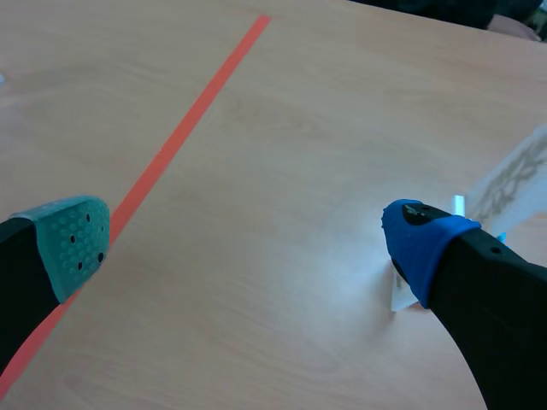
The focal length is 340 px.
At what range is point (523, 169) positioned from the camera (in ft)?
0.821

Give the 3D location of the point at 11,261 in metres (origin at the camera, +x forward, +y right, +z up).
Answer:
(0.085, -0.069, -0.015)

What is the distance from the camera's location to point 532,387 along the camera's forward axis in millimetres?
64

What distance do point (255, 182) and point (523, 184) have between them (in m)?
0.244

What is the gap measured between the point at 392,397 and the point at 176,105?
1.311 ft

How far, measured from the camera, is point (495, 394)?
0.072 meters

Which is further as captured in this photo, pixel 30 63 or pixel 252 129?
pixel 30 63

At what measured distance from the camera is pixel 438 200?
1.202 ft

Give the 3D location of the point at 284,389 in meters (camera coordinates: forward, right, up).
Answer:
(0.275, 0.004, -0.154)

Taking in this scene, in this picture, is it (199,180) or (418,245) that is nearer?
(418,245)

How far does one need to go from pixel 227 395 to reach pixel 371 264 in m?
0.175

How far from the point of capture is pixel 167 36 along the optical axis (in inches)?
19.82

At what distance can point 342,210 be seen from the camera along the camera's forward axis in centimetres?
35.8

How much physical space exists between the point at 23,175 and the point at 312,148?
33.4cm

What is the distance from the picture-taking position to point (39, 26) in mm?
514

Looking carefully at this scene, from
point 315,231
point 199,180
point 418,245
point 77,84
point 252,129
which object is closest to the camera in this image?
point 418,245

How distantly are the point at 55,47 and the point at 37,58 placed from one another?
1.25 inches

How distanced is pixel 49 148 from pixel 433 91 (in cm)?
49.4

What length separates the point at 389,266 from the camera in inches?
12.96

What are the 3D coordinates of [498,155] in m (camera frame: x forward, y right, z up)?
(0.396, 0.263, 0.057)

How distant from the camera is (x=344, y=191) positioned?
1.215 ft

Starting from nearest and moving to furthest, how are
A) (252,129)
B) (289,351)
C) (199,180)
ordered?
(289,351) < (199,180) < (252,129)

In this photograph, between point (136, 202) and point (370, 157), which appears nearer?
point (136, 202)
